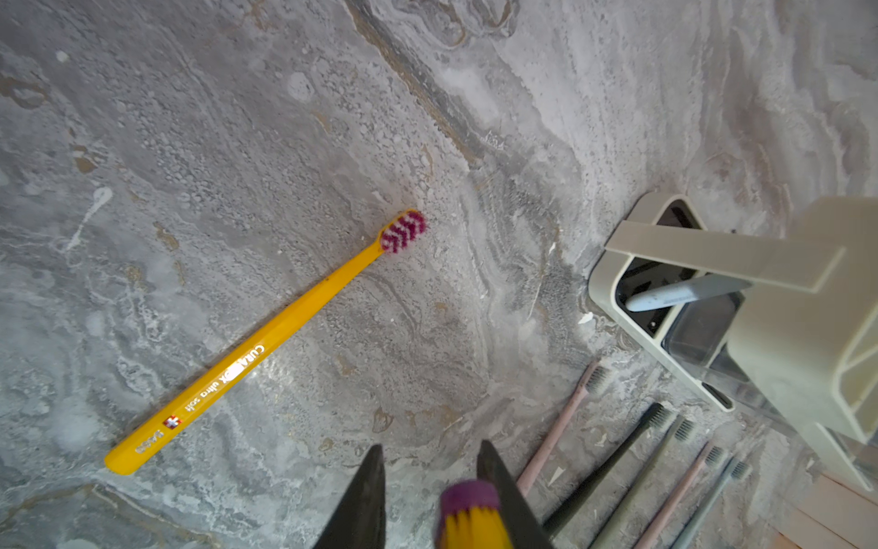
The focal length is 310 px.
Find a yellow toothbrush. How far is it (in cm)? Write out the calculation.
Pixel: (266, 342)
Edges: (111, 470), (421, 214)
Span in pixels = √((421 - 111)² + (470 - 214)²) = 402 px
Actual span ≈ 17.6 cm
Distance from the camera = focal length × actual span / span in pixels = 310 × 17.6 / 402 = 13.6 cm
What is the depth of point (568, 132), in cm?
17.6
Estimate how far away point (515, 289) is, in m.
0.19
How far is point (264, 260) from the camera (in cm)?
14.2
